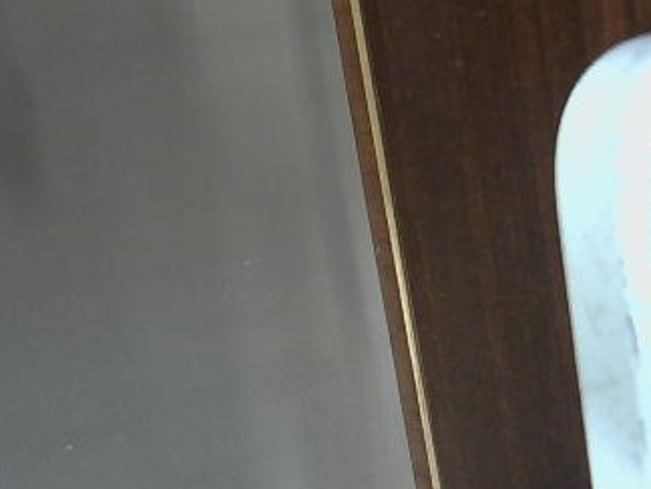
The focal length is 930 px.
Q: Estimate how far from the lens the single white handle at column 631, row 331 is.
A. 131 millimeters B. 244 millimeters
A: A
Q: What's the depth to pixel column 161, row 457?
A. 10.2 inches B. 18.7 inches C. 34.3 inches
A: A
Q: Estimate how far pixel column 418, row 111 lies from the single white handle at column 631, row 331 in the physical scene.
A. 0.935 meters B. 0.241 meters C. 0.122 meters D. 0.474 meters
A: C
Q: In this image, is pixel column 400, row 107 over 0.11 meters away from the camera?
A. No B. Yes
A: B
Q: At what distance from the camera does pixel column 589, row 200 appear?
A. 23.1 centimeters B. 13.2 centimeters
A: B
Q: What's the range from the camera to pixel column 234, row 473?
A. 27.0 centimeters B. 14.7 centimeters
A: A
